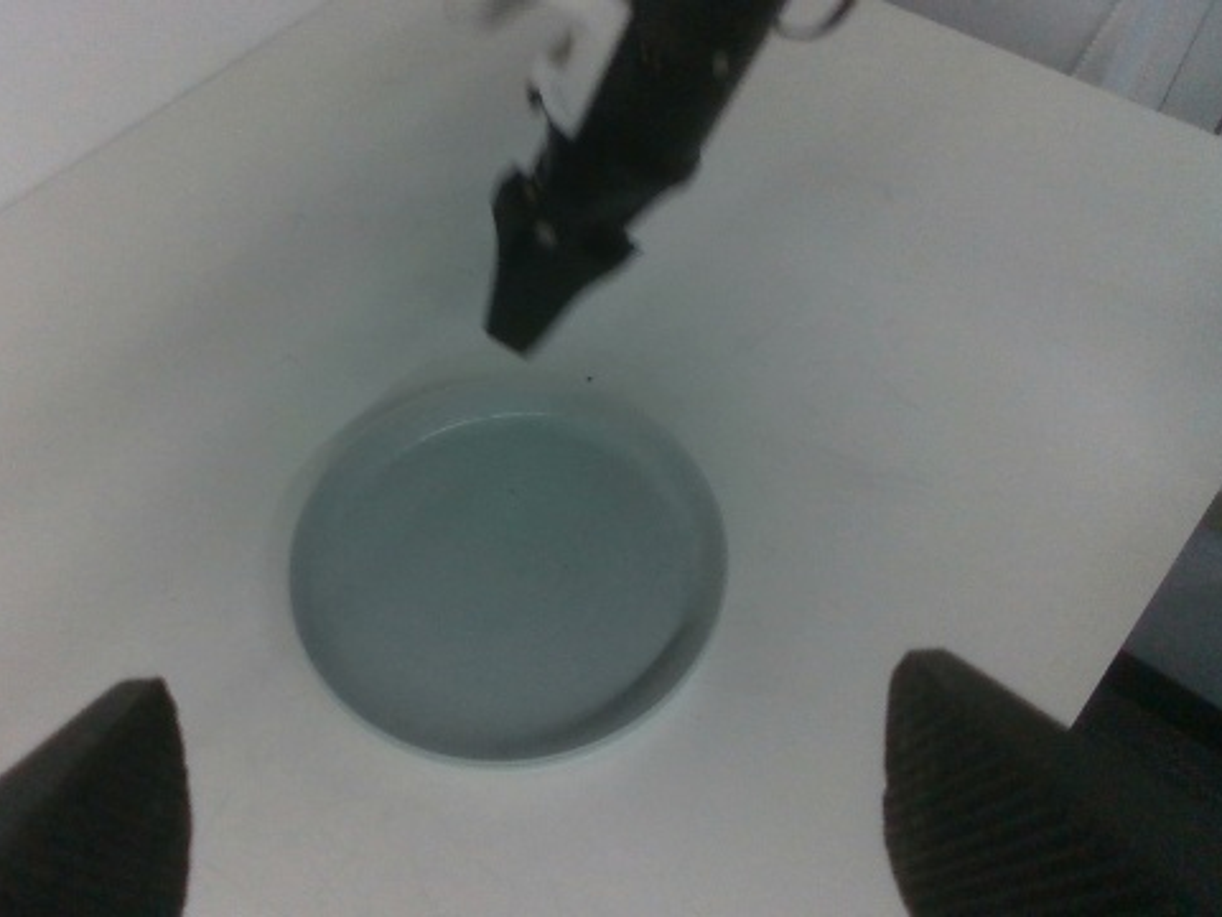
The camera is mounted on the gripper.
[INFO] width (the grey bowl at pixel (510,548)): 7.5 in
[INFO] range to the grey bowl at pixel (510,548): 20.7 in
